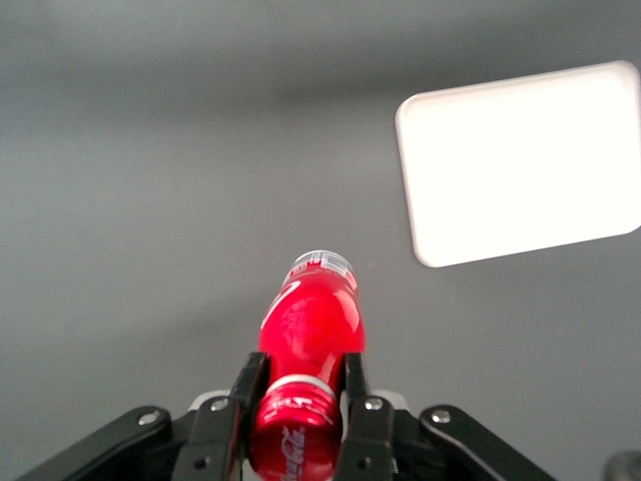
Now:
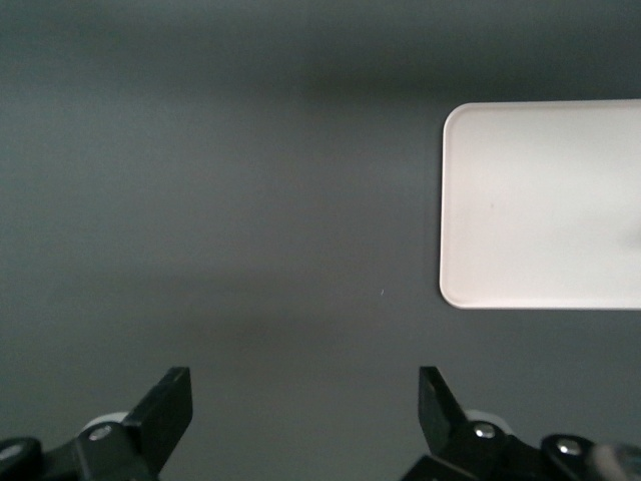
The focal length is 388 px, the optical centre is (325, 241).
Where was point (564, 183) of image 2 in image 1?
[502, 149]
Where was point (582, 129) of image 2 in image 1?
[507, 103]
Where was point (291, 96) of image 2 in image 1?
[265, 109]
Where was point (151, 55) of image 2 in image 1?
[133, 89]
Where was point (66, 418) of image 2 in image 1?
hidden
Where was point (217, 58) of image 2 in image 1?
[194, 85]
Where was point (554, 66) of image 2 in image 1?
[476, 56]
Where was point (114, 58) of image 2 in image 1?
[98, 96]
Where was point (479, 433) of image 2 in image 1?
on the gripper
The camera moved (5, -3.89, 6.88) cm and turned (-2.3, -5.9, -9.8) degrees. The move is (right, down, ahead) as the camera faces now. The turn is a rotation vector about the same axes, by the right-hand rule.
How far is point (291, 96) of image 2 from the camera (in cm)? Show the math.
Same point in image 1: (265, 109)
Lens distortion: small
Without the rotation = (265, 109) rotated by (2.3, 5.9, 9.8) degrees = (329, 88)
Disparity in x = 329 − 291 = 38 px
Pixels from centre = 329 − 325 = 4 px
Depth = (focal length × move right − pixels from centre × move ahead) / disparity = (388 × 5 − 4 × 6.88) / 38 = (1940 − 27.52) / 38 = 1912.48 / 38 = 50.3 cm
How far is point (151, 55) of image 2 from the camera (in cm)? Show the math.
Same point in image 1: (133, 89)
Lens distortion: small
Without the rotation = (133, 89) rotated by (2.3, 5.9, 9.8) degrees = (206, 51)
Disparity in x = 206 − 151 = 55 px
Pixels from centre = 206 − 325 = -119 px
Depth = (focal length × move right − pixels from centre × move ahead) / disparity = (388 × 5 − (-119) × 6.88) / 55 = (1940 − (-818.72)) / 55 = 2758.72 / 55 = 50.2 cm
